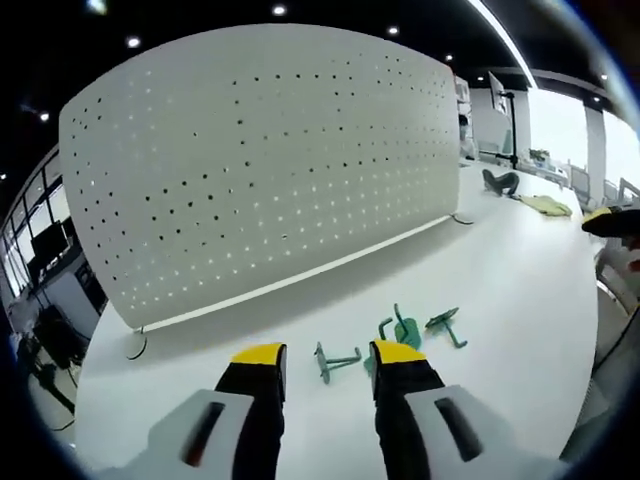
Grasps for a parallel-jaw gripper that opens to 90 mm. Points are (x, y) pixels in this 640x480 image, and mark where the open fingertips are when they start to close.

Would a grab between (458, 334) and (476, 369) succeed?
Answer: No

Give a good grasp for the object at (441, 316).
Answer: [[442, 347], [445, 302]]

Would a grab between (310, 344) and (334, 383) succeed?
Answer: No

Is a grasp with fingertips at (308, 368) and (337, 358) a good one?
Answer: Yes

